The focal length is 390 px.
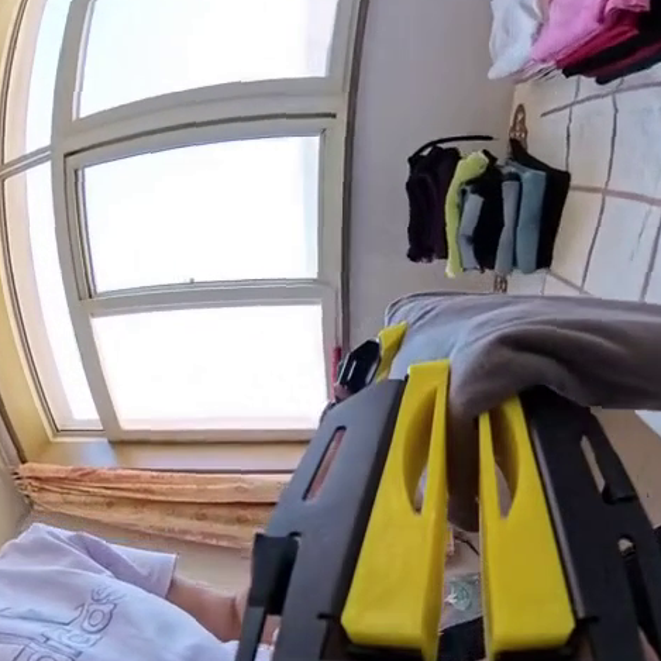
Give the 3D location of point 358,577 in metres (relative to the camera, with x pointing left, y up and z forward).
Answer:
(-0.003, -0.043, 0.062)

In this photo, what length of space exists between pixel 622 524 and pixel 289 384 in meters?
1.830

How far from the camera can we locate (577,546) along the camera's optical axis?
2.09 inches

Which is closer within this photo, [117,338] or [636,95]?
[636,95]

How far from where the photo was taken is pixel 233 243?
1.647 m

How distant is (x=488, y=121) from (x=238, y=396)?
155.7 centimetres

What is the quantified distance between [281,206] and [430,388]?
1.555 metres

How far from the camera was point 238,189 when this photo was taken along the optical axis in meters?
1.558

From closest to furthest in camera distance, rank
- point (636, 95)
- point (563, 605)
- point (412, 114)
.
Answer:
point (563, 605), point (636, 95), point (412, 114)

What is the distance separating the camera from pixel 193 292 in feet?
5.608

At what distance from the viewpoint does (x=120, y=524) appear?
170.9cm

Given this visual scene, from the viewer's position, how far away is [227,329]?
179.4 centimetres

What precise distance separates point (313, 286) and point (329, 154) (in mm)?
502

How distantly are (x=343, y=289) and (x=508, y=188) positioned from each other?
0.749 metres

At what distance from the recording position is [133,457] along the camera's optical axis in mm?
2011

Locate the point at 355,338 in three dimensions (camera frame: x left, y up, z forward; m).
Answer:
(-0.093, -0.030, 1.493)

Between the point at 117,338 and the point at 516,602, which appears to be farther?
the point at 117,338

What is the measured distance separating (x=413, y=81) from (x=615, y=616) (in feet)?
4.587

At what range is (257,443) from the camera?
1981 mm

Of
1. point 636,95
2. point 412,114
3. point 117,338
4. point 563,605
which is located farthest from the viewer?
point 117,338

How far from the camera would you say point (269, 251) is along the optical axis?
64.44 inches

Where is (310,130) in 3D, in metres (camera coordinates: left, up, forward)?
(0.109, 0.711, 1.381)

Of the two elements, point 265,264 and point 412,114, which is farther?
point 265,264
